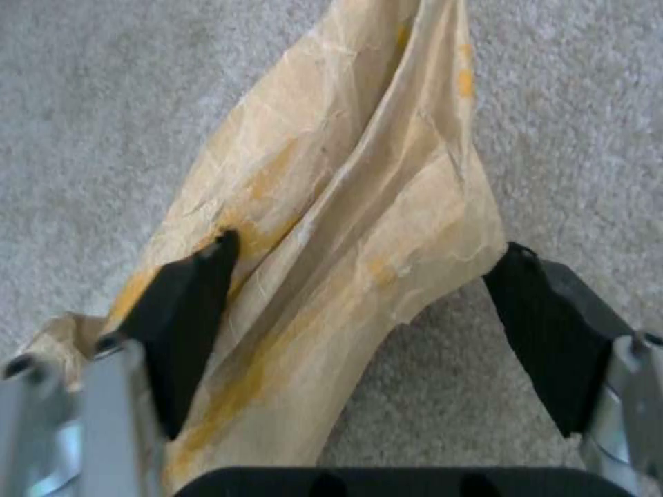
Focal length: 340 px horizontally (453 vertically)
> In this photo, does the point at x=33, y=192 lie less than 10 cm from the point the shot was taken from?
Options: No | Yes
No
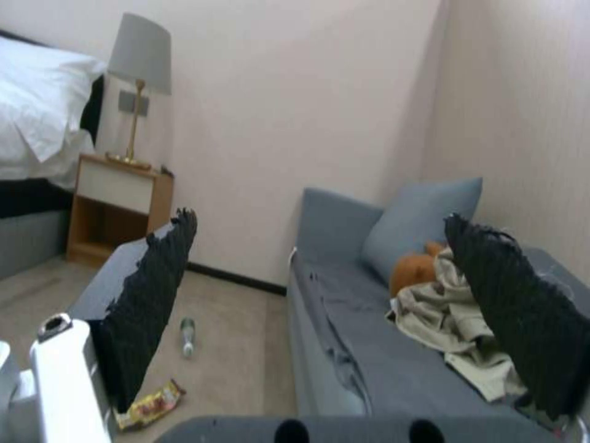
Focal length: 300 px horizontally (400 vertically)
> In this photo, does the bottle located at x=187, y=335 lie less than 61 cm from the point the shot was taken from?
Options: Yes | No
No
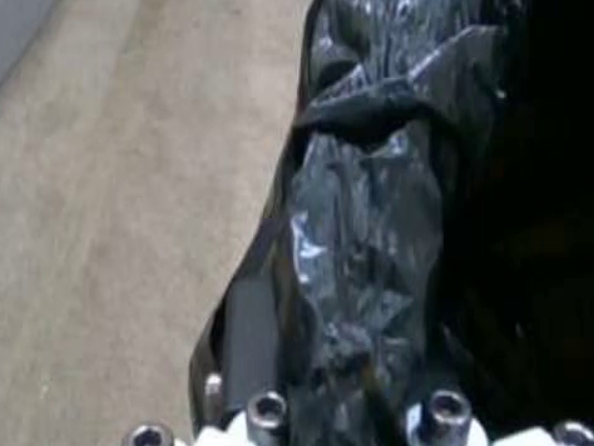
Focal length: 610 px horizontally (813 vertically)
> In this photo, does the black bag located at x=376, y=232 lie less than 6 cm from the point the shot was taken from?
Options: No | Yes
No
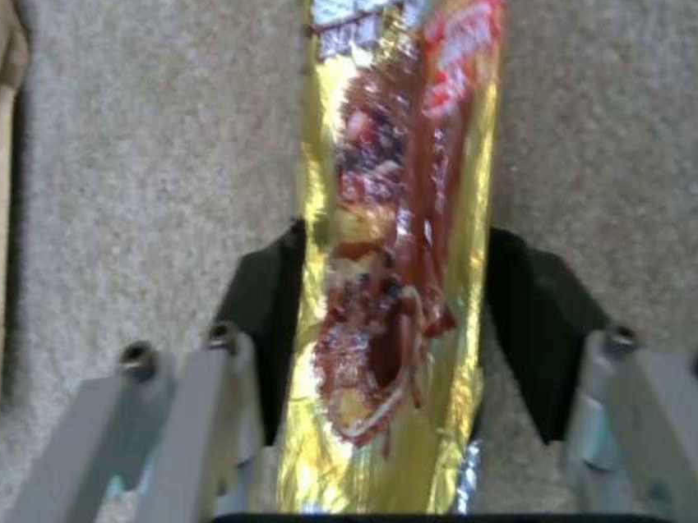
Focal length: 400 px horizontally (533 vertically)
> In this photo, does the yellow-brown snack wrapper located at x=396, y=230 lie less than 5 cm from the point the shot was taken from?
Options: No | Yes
No
